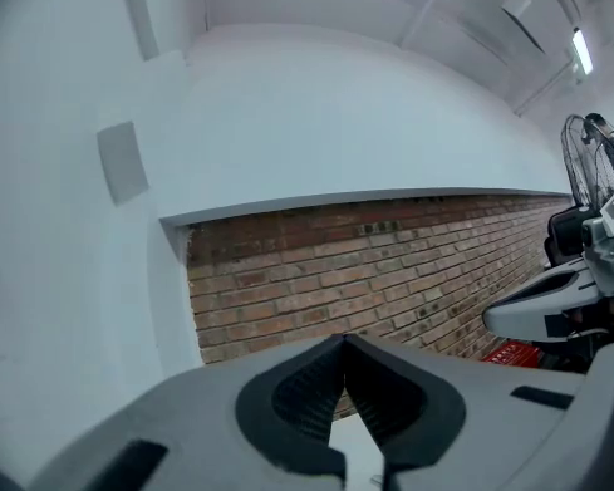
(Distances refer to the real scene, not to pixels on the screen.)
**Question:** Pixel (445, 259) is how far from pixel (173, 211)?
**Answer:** 1.171 m

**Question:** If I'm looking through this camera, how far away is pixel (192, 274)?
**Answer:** 0.666 m

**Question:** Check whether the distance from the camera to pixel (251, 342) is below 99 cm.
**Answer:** yes

